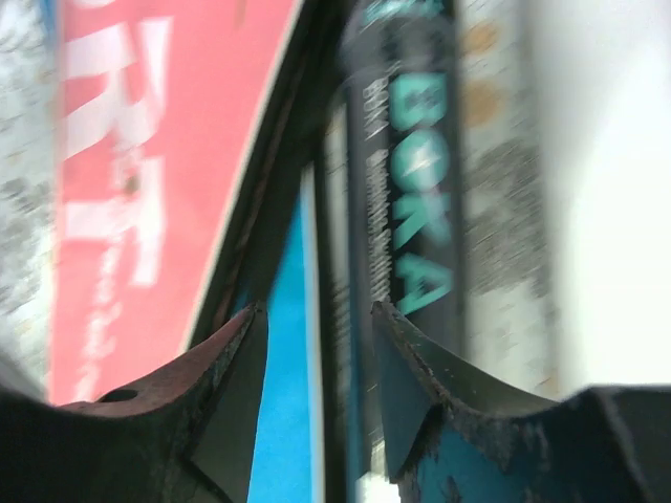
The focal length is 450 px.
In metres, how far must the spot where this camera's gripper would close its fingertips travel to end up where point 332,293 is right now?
0.13

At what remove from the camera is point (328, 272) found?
27.9 cm

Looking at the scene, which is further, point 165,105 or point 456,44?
point 165,105

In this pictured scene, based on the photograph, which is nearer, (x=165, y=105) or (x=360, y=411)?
(x=360, y=411)

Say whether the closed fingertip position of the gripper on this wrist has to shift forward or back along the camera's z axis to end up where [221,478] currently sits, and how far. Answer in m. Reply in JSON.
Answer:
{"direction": "back", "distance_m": 0.069}

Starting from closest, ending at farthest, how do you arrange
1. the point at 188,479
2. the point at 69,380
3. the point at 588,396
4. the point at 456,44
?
the point at 588,396
the point at 188,479
the point at 456,44
the point at 69,380

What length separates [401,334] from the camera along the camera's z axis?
11.1 centimetres

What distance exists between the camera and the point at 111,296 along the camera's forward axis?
30.0cm

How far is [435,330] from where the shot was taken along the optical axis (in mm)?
218

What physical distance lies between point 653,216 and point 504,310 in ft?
0.31

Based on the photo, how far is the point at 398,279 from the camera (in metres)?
0.22

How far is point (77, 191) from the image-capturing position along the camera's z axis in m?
0.32

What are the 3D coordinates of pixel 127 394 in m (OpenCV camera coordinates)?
(-0.035, 0.024, 0.075)

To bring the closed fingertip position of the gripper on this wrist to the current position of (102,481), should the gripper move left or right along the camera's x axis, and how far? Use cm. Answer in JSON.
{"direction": "left", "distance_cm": 1.8}

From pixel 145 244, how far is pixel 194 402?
0.24 m

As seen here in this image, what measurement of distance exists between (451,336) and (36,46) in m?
0.42

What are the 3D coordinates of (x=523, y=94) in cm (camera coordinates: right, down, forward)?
(10.8, -9.0, 26.4)

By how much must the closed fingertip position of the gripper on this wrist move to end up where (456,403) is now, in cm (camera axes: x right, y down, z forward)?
(2.4, 0.3, -8.0)

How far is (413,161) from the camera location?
21.9cm

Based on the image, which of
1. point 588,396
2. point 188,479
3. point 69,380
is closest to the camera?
point 588,396

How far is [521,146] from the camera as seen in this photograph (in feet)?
0.87

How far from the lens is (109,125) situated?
1.010 ft

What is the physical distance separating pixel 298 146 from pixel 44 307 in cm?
27.1

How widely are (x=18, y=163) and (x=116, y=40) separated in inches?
6.76

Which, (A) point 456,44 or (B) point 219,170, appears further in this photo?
(B) point 219,170

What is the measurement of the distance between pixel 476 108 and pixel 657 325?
0.15 meters

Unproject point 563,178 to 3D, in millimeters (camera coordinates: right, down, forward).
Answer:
(105, -34, 212)
